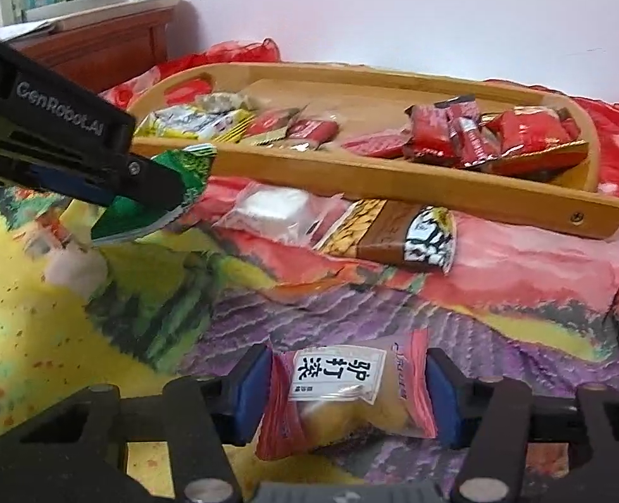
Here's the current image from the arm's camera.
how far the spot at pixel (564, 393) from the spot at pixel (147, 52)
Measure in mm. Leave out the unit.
743

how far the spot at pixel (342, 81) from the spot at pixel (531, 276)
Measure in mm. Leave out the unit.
340

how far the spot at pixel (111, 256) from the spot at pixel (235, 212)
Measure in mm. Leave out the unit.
75

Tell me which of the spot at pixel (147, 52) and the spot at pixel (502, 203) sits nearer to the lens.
spot at pixel (502, 203)

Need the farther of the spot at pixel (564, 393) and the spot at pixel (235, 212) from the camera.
spot at pixel (235, 212)

